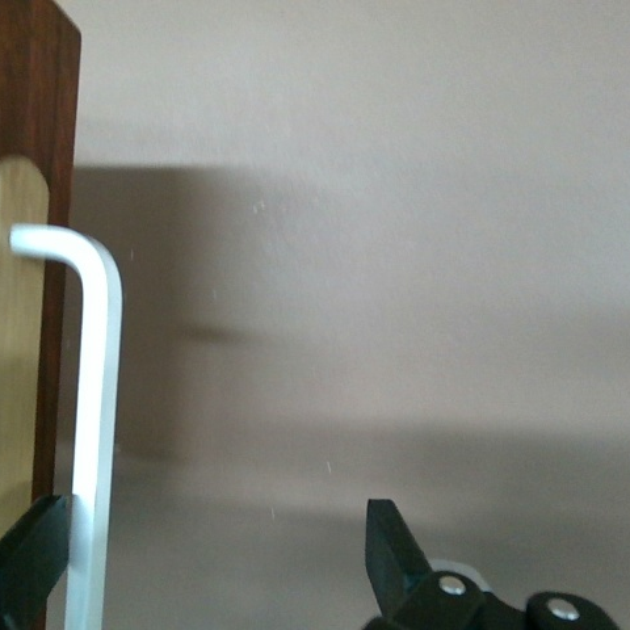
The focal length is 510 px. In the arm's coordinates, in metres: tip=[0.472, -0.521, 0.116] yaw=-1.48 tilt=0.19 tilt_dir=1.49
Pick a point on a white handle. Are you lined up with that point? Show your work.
White handle: at (66, 246)
Spot straight below the gripper: (272, 417)
Error right in the image ≈ -0.039 m
Error up in the image ≈ 0.086 m
Image right, in the arm's axes = (cos(yaw), sin(yaw)) = (cos(-1.48), sin(-1.48)) = (0.091, -0.996)
Image up, in the arm's axes = (-sin(yaw), cos(yaw)) = (0.996, 0.091)
Move = error right × image right + error up × image up = -0.039 × (0.091, -0.996) + 0.086 × (0.996, 0.091) = (0.082, 0.047) m
Goal = tip + move = (0.472, -0.521) + (0.082, 0.047) = (0.554, -0.474) m
Distance to move = √(0.082² + 0.047²) = 0.095 m
Lined up (within 0.02 m)? 0.095 ≥ 0.02, so no
